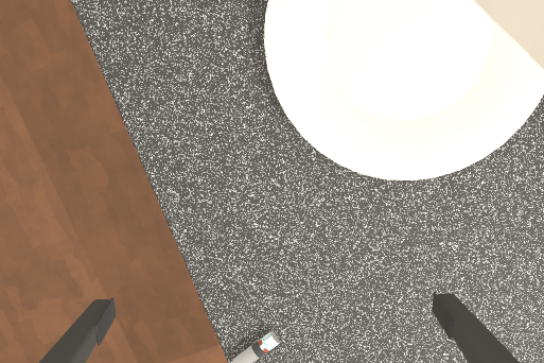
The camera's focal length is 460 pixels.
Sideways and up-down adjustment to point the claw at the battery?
1.3 centimeters left, 20.8 centimeters down

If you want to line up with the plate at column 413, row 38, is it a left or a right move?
right

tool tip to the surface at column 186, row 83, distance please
30.5 centimeters

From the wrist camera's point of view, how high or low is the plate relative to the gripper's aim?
9.0 centimeters up

